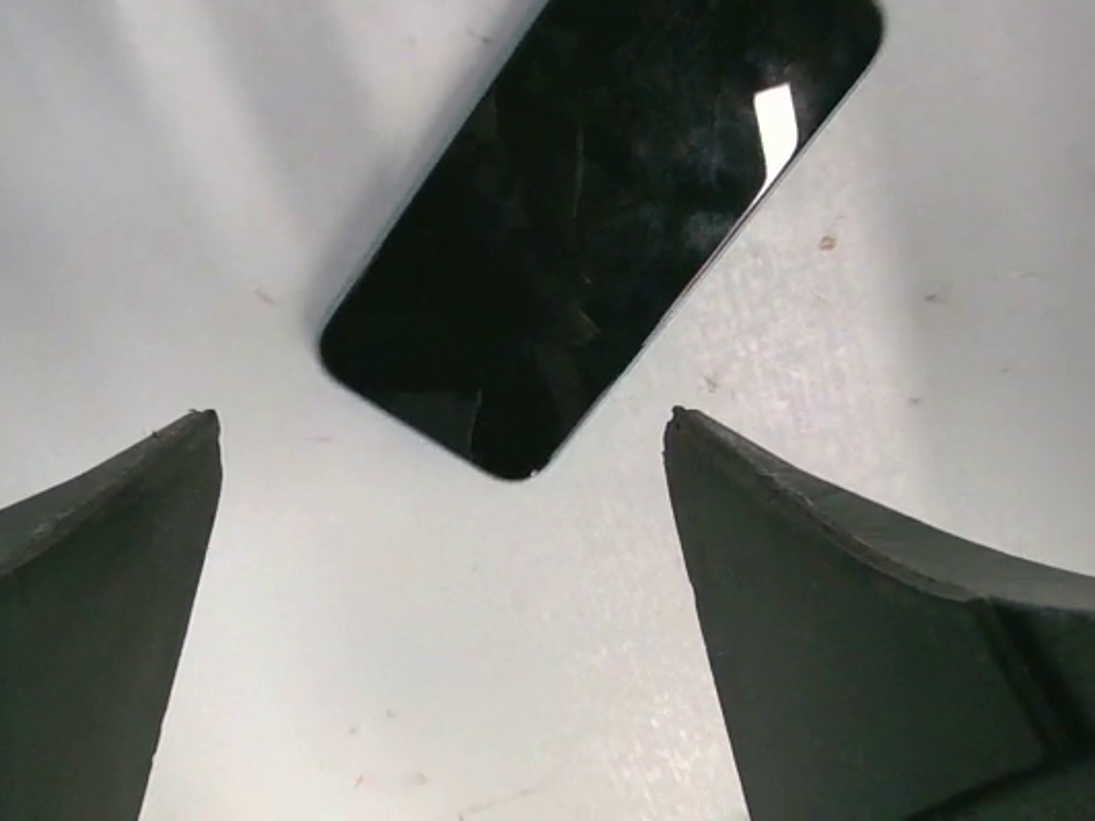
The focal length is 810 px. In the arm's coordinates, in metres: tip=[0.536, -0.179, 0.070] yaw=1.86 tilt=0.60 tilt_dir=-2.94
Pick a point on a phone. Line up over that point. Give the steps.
Phone: at (702, 38)
Where the gripper would land: (431, 349)
Offset right in the image ≈ 0.060 m
Offset up in the image ≈ 0.072 m
Image right, in the arm's axes = (cos(yaw), sin(yaw)) = (cos(1.86), sin(1.86)) = (-0.285, 0.958)
Image up, in the arm's axes = (-sin(yaw), cos(yaw)) = (-0.958, -0.285)
Move = offset right · image right + offset up · image up = 0.060 · (-0.285, 0.958) + 0.072 · (-0.958, -0.285) = (-0.086, 0.037) m
New position = tip + move = (0.536, -0.179) + (-0.086, 0.037) = (0.450, -0.142) m
Length of the move = √((-0.086)² + 0.037²) = 0.094 m
Lined up already (within 0.02 m)? 0.094 ≥ 0.02, so no
